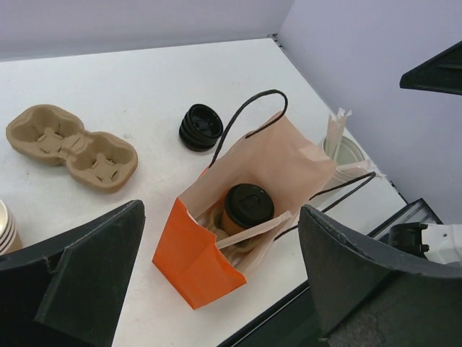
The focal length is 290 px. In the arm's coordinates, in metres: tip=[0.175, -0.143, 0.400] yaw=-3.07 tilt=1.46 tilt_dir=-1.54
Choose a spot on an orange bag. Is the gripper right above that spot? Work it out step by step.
Orange bag: pixel (275, 159)
Going straight down, the gripper lands at: (148, 307)
Offset right in the picture ≈ 0.143 m
Offset up in the picture ≈ 0.197 m
Picture right, in the arm's axes = (cos(yaw), sin(yaw)) = (cos(-3.07), sin(-3.07)) = (-0.997, -0.072)
Picture up, in the arm's axes = (-sin(yaw), cos(yaw)) = (0.072, -0.997)
Move = offset right * picture right + offset up * picture up = 0.143 * (-0.997, -0.072) + 0.197 * (0.072, -0.997) = (-0.128, -0.207) m
New position = tip + move = (0.175, -0.143) + (-0.128, -0.207) = (0.047, -0.350) m
Distance to move = sqrt((-0.128)^2 + (-0.207)^2) = 0.243 m
Lined up (within 0.02 m)? 0.243 >= 0.02, so no
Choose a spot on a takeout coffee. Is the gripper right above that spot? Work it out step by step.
Takeout coffee: pixel (249, 206)
Going straight down, the gripper lands at: (148, 307)
Offset right in the picture ≈ 0.128 m
Offset up in the picture ≈ 0.147 m
Picture right, in the arm's axes = (cos(yaw), sin(yaw)) = (cos(-3.07), sin(-3.07)) = (-0.997, -0.072)
Picture up, in the arm's axes = (-sin(yaw), cos(yaw)) = (0.072, -0.997)
Move = offset right * picture right + offset up * picture up = 0.128 * (-0.997, -0.072) + 0.147 * (0.072, -0.997) = (-0.117, -0.156) m
New position = tip + move = (0.175, -0.143) + (-0.117, -0.156) = (0.058, -0.299) m
Distance to move = sqrt((-0.117)^2 + (-0.156)^2) = 0.195 m
Lined up (within 0.02 m)? 0.195 >= 0.02, so no
